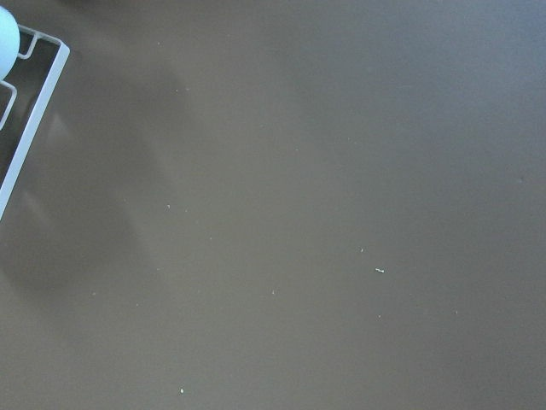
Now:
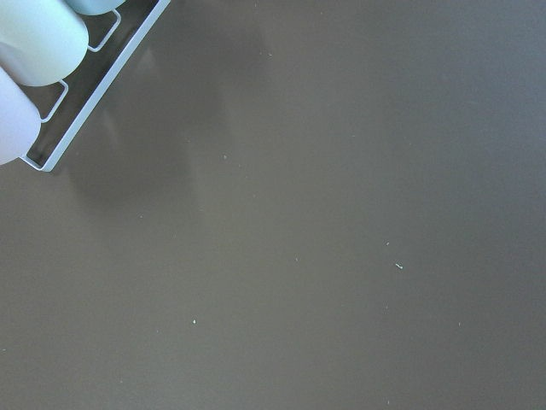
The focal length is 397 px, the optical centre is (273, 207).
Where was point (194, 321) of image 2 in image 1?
[181, 390]
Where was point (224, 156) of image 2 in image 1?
[168, 206]
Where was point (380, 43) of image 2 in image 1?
[298, 50]
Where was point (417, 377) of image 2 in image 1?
[430, 379]
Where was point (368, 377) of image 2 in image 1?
[381, 396]
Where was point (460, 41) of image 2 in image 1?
[375, 29]
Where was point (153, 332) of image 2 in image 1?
out of view
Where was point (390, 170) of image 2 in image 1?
[342, 174]
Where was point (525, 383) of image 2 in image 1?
[536, 352]
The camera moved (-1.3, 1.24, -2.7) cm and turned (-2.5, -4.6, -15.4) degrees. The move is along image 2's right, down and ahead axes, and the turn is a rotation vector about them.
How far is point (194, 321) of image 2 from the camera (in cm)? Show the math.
Match in image 1: (181, 390)
Lens distortion: small
Without the rotation = (181, 390) rotated by (2.5, 4.6, 15.4) degrees = (174, 341)
Parallax in x = 174 - 194 = -20 px
Pixels from centre = 174 - 273 = -99 px
Depth = (focal length * move right - pixels from centre * move ahead) / parallax = (397 * (-1.3) - (-99) * (-2.7)) / (-20) = (-516.1 - 267.3) / (-20) = -783.4 / (-20) = 39.2 cm
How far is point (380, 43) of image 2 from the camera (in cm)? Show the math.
Match in image 1: (298, 50)
Lens distortion: small
Without the rotation = (298, 50) rotated by (2.5, 4.6, 15.4) degrees = (375, 45)
Parallax in x = 375 - 380 = -5 px, too small to triangulate
Depth ~ 38.7 cm
